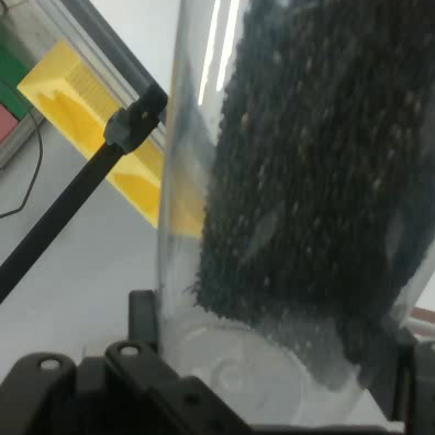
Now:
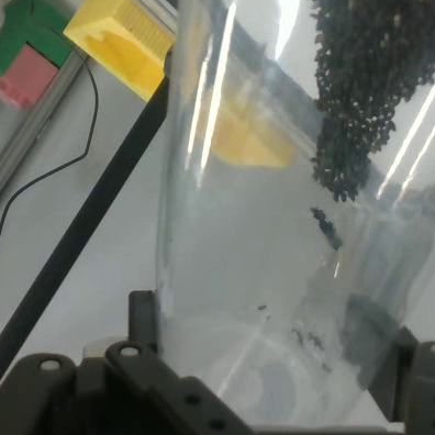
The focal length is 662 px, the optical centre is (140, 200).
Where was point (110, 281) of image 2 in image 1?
[39, 339]
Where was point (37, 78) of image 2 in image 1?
out of view
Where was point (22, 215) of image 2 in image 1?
out of view
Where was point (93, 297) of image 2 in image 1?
[20, 353]
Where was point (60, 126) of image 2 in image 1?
[13, 177]
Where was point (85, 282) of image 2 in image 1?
[13, 338]
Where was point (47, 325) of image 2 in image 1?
out of view
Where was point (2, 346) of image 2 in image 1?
out of view
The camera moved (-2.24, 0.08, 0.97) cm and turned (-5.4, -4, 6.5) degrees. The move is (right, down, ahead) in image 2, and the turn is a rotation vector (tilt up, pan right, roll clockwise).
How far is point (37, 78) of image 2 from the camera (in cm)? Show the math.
In image 1: out of view, so can't triangulate
Estimated depth ≈ 246.8 cm
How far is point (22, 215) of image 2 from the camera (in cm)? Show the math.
In image 1: out of view, so can't triangulate
Estimated depth ≈ 221.7 cm
